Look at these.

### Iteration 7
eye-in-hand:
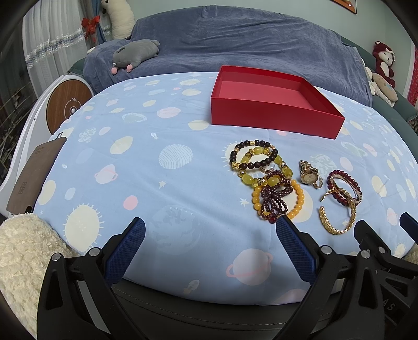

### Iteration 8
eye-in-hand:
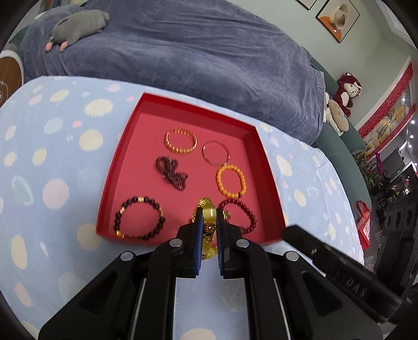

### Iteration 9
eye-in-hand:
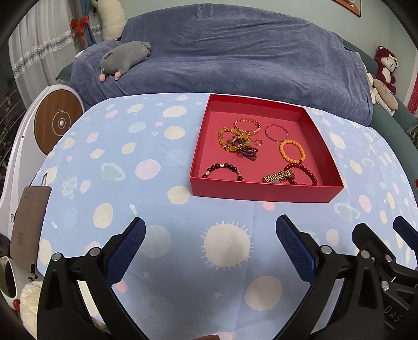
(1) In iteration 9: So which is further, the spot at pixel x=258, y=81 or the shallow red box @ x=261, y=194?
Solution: The spot at pixel x=258, y=81
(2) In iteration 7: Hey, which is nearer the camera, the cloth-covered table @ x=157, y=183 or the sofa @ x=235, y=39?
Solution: The cloth-covered table
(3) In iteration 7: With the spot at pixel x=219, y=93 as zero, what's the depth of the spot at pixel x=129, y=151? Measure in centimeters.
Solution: -11.9 cm
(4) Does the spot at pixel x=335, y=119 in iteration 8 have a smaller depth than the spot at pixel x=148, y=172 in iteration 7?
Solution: No
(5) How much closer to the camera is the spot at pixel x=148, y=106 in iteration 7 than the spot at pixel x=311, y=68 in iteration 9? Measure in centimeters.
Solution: 52.0 cm
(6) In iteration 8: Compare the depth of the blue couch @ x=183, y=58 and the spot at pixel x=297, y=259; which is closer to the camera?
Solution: The spot at pixel x=297, y=259
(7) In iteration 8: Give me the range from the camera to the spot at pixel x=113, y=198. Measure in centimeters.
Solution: 17.8 cm
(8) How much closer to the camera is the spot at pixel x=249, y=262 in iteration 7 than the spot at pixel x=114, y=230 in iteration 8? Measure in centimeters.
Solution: 3.6 cm
